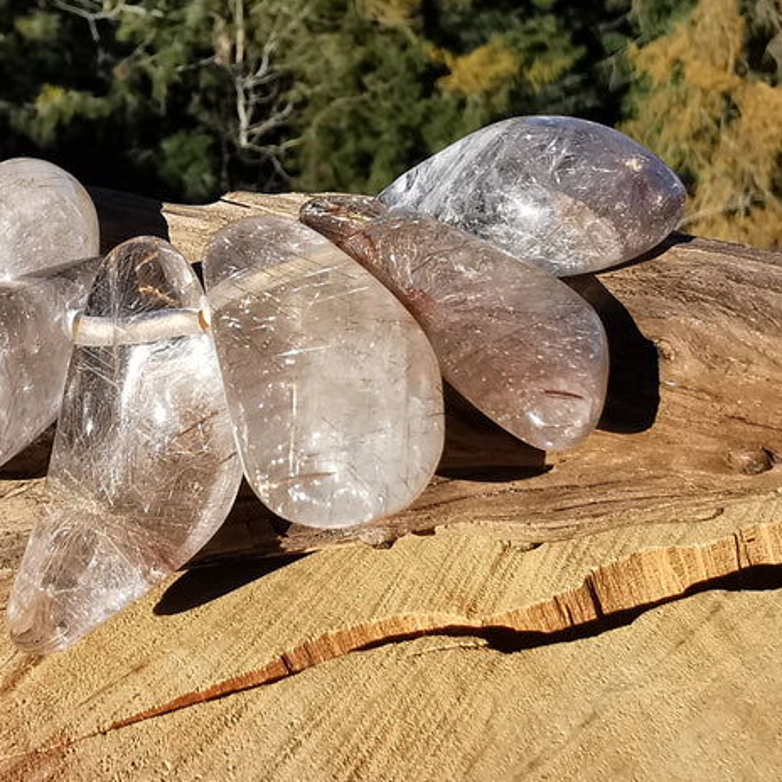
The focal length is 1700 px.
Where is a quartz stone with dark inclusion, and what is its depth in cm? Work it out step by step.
Position in the image: (127, 450)
Endpoints: (69, 642), (177, 255)
Size in pixels = sqrt((177 - 69)^2 + (642 - 255)^2) = 402 px
Actual size ≈ 3.8 cm
Depth = focal length * actual size / size in pixels = 1700 * 3.8 / 402 = 16.1 cm
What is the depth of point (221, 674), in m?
0.158
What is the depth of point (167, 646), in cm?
16.4
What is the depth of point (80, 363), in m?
0.164
